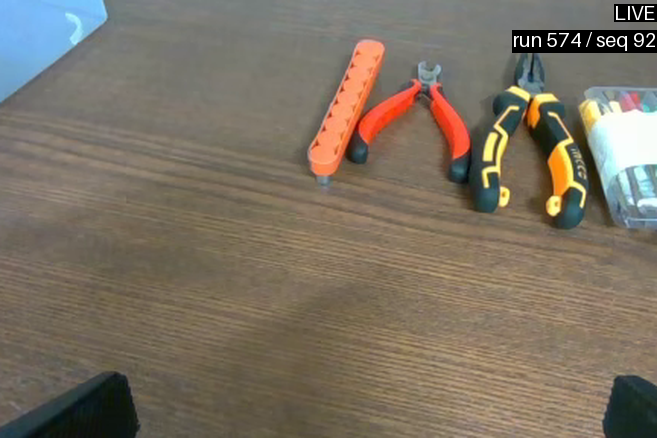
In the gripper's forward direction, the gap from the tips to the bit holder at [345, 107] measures 22.9 centimetres.
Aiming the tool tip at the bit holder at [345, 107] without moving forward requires 1.3 centimetres to the left and 0.7 centimetres up.
